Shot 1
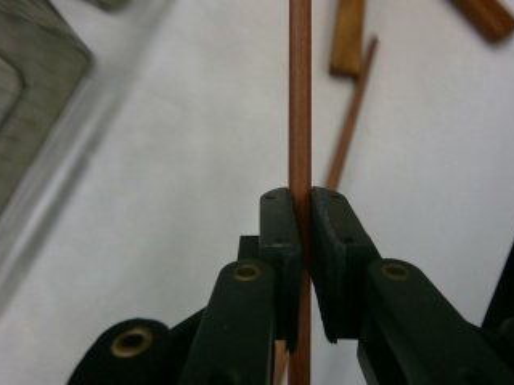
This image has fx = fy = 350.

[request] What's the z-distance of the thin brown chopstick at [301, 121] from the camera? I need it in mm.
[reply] 96
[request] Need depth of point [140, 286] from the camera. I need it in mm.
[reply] 168
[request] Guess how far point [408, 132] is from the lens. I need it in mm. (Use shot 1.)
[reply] 178
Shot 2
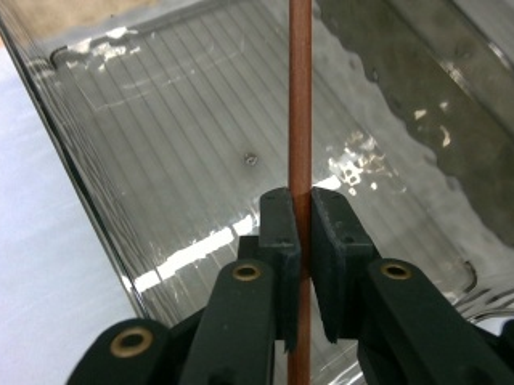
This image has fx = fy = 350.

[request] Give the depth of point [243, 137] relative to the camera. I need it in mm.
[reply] 212
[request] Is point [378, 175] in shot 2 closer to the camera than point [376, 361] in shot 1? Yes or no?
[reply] no
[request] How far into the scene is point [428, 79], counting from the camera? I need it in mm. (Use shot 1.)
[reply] 183
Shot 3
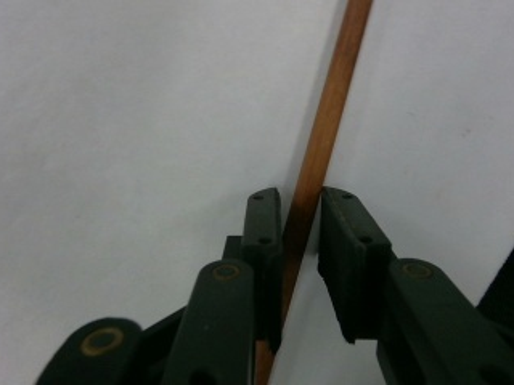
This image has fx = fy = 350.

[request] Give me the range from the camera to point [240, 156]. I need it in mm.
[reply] 106
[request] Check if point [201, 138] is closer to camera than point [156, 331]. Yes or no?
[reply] no
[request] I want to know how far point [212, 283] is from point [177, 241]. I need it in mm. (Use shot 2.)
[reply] 29
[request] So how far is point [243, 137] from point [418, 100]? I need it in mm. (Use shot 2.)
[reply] 99
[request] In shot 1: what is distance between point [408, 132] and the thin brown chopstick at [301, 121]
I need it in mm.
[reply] 106
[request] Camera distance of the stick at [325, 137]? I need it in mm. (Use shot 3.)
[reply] 104
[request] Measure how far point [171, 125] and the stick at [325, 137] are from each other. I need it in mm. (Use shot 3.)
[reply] 46
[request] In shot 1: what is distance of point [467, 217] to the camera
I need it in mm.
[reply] 168
